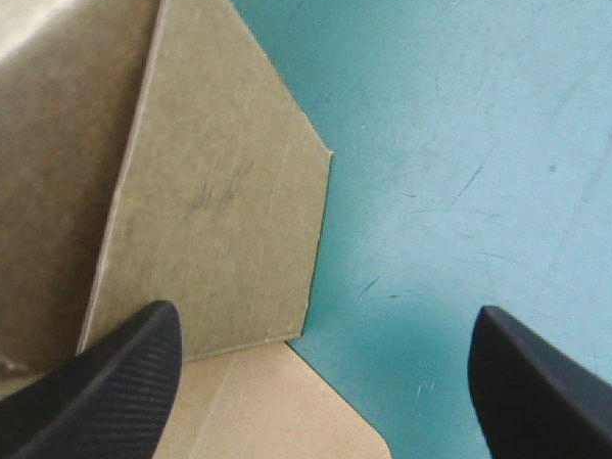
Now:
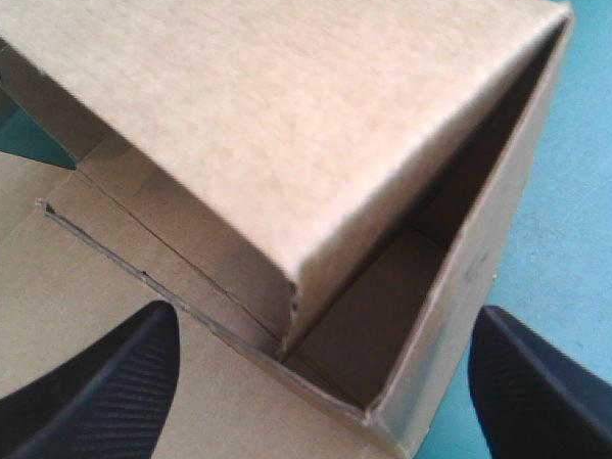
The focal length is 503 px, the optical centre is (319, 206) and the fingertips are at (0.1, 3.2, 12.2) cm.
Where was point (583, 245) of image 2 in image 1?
[407, 105]
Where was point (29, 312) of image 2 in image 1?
out of view
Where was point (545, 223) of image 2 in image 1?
[370, 92]
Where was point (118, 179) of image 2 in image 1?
out of view
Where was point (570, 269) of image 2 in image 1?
[397, 130]
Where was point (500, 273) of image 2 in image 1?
[337, 149]
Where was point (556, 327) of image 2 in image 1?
[391, 186]
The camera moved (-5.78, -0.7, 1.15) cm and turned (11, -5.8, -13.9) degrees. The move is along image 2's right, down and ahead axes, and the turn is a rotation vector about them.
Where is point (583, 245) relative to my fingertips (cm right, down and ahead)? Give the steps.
Match in image 1: (407, 105)
Lens distortion: small
Without the rotation = (407, 105) rotated by (-11, 5.8, 13.9) degrees = (469, 231)
Disparity in x = 469 - 583 = -114 px
Pixels from centre = 469 - 319 = 150 px
Depth = (focal length * move right - pixels from centre * move ahead) / disparity = (503 * (-5.78) - 150 * 1.15) / (-114) = (-2907.34 - 172.5) / (-114) = -3079.84 / (-114) = 27.0 cm
Right of the camera ~ 14.0 cm
Down from the camera ~ 2.1 cm
Offset = (right, down, depth) - fingertips = (14.0, 2.1, 27.0) - (0.1, 3.2, 12.2) = (13.9, -1.1, 14.8) cm
Would closing now pinch that exact spot? no
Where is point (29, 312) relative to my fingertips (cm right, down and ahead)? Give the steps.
Match in image 1: out of view, so can't triangulate
Depth by eye ~ 31.8 cm
Right of the camera ~ -18.1 cm
Down from the camera ~ 6.6 cm
Offset = (right, down, depth) - fingertips = (-18.1, 6.6, 31.8) - (0.1, 3.2, 12.2) = (-18.2, 3.4, 19.6) cm
Would closing now pinch that exact spot? no
